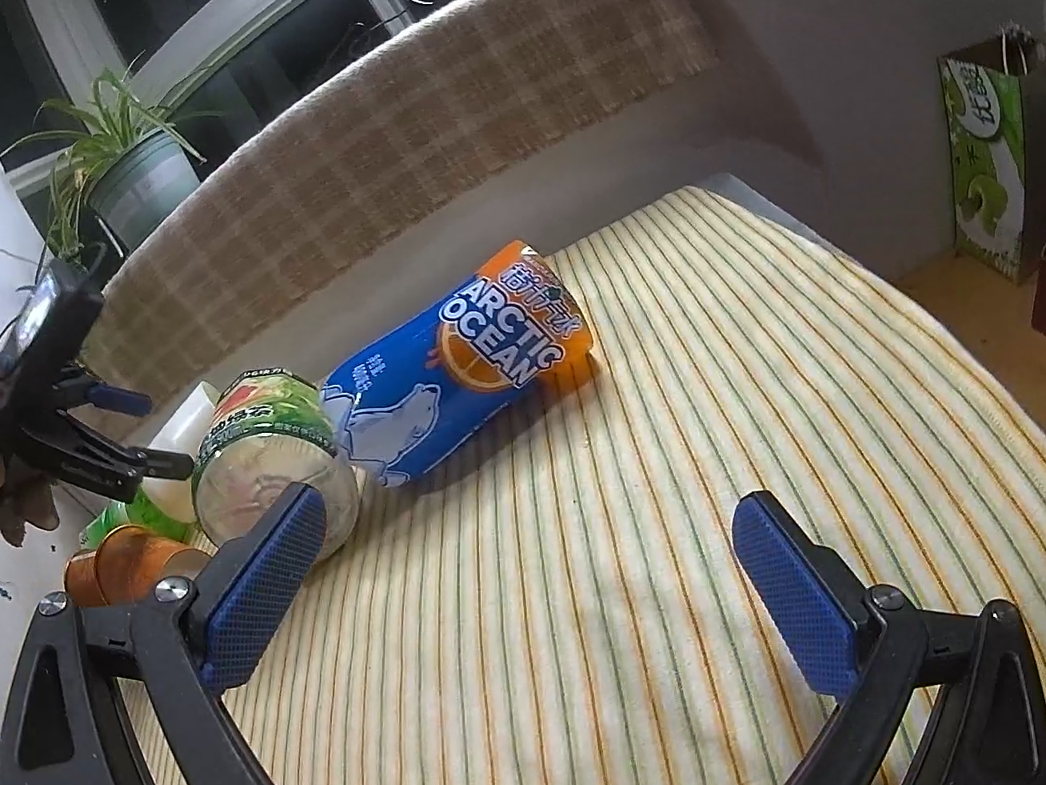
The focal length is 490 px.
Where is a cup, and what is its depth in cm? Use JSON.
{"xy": [190, 420], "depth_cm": 29.9}
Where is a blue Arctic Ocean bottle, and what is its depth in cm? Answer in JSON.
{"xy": [458, 364], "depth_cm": 21.1}
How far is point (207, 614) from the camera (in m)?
0.061
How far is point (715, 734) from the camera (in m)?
0.094
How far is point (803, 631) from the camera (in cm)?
7.0
